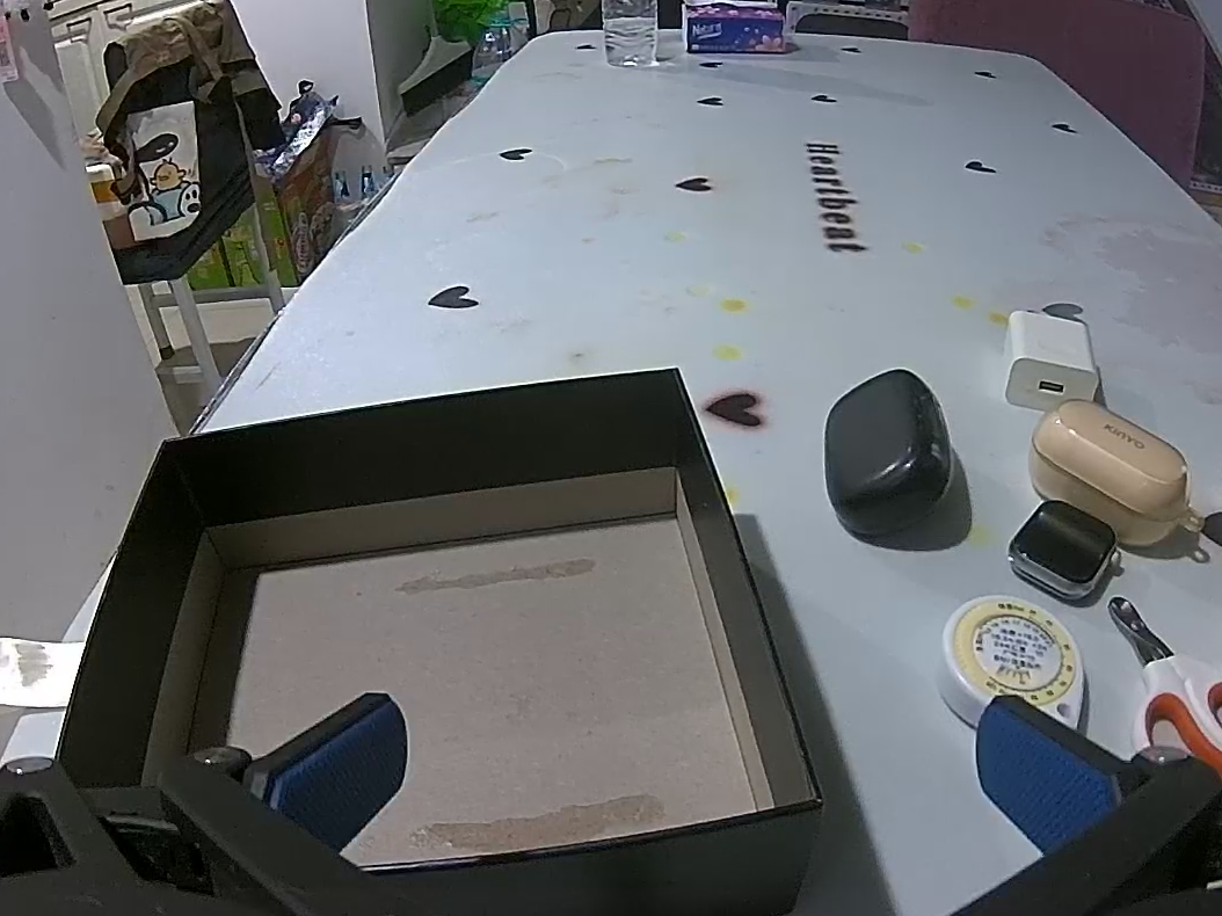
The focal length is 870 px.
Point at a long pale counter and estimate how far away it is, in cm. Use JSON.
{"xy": [648, 259], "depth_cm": 52.1}
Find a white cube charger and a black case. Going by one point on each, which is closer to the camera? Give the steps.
White cube charger: at (1050, 360), depth ≈ 38.9 cm
Black case: at (886, 450), depth ≈ 32.5 cm
Compare the depths: 32.5 < 38.9
Answer: black case
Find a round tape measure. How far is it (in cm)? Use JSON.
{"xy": [1013, 655], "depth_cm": 27.1}
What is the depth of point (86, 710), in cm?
19.5
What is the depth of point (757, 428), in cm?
39.1
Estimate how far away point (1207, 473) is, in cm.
36.9
